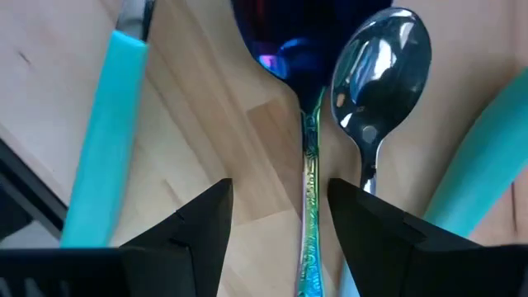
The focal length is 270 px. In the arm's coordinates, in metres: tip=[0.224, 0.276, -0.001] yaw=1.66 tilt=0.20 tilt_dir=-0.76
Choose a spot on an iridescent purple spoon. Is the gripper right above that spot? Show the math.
Iridescent purple spoon: pixel (307, 148)
Going straight down, the gripper lands at: (289, 194)
Offset right in the picture ≈ 0.006 m
Offset up in the picture ≈ 0.023 m
Picture right, in the arm's axes = (cos(yaw), sin(yaw)) = (cos(1.66), sin(1.66)) = (-0.089, 0.996)
Picture up, in the arm's axes = (-sin(yaw), cos(yaw)) = (-0.996, -0.089)
Move = offset right × picture right + offset up × picture up = 0.006 × (-0.089, 0.996) + 0.023 × (-0.996, -0.089) = (-0.023, 0.004) m
Target = tip + move = (0.224, 0.276) + (-0.023, 0.004) = (0.201, 0.280) m
Distance to move = √((-0.023)² + 0.004²) = 0.023 m
Lined up (within 0.02 m)? 0.023 ≥ 0.02, so no
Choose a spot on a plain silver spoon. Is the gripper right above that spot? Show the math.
Plain silver spoon: pixel (375, 74)
Going straight down, the gripper lands at: (289, 194)
Offset right in the picture ≈ 0.024 m
Offset up in the picture ≈ 0.050 m
Picture right, in the arm's axes = (cos(yaw), sin(yaw)) = (cos(1.66), sin(1.66)) = (-0.089, 0.996)
Picture up, in the arm's axes = (-sin(yaw), cos(yaw)) = (-0.996, -0.089)
Move = offset right × picture right + offset up × picture up = 0.024 × (-0.089, 0.996) + 0.050 × (-0.996, -0.089) = (-0.052, 0.019) m
Target = tip + move = (0.224, 0.276) + (-0.052, 0.019) = (0.172, 0.295) m
Distance to move = √((-0.052)² + 0.019²) = 0.055 m
Lined up (within 0.02 m)? 0.055 ≥ 0.02, so no
